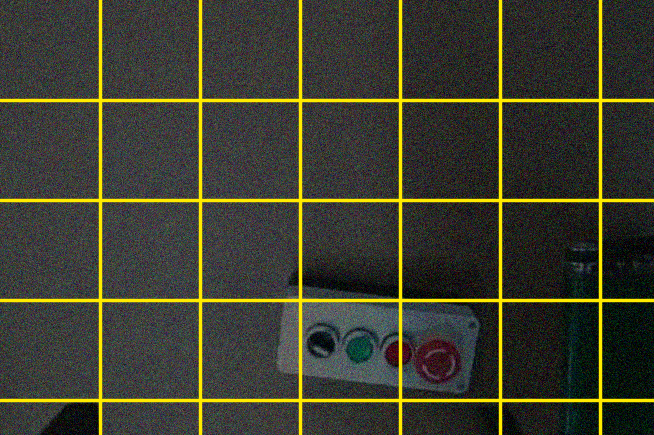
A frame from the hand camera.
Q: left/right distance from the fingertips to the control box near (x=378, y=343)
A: It comes to 4.7cm right.
